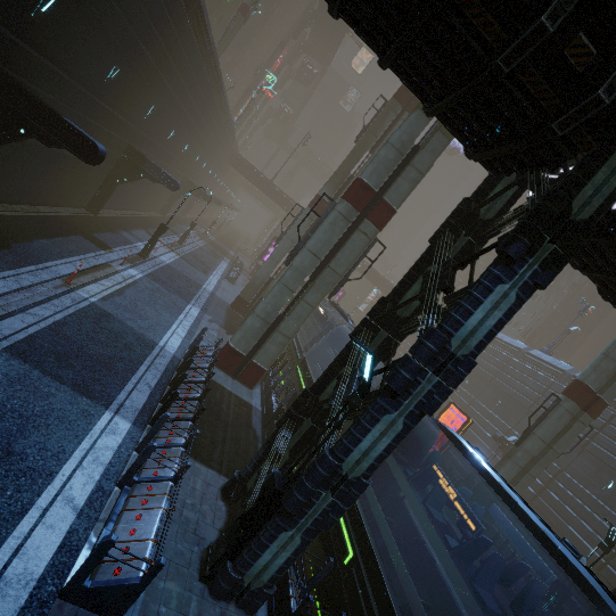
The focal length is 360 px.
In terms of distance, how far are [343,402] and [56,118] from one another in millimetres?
11777

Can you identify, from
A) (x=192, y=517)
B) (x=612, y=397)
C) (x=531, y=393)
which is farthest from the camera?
(x=531, y=393)

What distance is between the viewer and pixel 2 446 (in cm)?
671

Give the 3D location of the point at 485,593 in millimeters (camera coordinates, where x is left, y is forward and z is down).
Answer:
(-3230, 6657, 5208)

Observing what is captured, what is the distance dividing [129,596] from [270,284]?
21.6 m

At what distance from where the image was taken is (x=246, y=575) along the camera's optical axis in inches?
276

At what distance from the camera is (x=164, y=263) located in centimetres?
2451

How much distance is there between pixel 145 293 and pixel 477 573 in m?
16.6

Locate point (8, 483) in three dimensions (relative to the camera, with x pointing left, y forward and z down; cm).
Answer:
(519, 625, 305)

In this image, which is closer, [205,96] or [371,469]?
[371,469]

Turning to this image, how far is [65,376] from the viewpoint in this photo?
9339 mm

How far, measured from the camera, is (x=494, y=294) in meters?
6.31

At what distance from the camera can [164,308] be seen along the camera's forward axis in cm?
1786

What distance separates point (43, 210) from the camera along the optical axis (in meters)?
17.9

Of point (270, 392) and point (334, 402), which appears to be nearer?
point (334, 402)

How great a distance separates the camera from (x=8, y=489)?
20.3 feet

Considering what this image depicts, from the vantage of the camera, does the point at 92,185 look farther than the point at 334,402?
Yes

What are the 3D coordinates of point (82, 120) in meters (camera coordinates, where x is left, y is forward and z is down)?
(10.11, 16.23, -8.41)

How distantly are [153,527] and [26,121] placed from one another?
11971 millimetres

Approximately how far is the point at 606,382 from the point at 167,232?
3407cm

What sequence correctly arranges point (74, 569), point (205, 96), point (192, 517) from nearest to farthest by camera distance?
1. point (74, 569)
2. point (192, 517)
3. point (205, 96)

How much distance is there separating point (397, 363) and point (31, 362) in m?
8.79

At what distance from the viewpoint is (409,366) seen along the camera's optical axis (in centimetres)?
641
